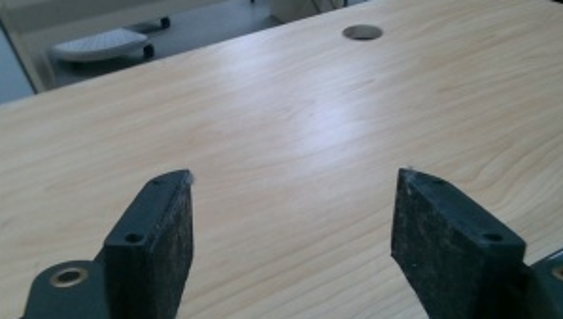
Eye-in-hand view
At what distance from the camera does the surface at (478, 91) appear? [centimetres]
Roughly 40.4 cm from the viewpoint.

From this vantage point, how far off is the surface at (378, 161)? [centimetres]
Its depth is about 33.3 cm.

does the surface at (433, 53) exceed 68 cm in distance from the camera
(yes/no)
no

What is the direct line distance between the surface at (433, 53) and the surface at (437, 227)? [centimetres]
About 43.1 cm.

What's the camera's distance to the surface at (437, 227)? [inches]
3.3 in.

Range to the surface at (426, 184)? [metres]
Estimated at 0.096 m.

